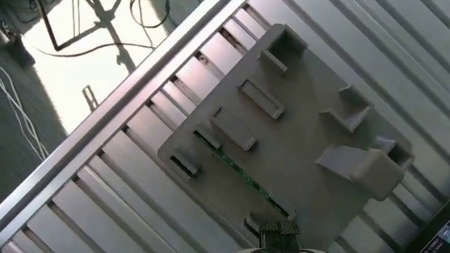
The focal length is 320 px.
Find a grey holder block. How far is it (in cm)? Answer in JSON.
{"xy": [370, 170], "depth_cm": 22.8}
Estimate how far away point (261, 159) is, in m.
0.361
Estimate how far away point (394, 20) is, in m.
0.379
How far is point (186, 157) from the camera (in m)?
0.349
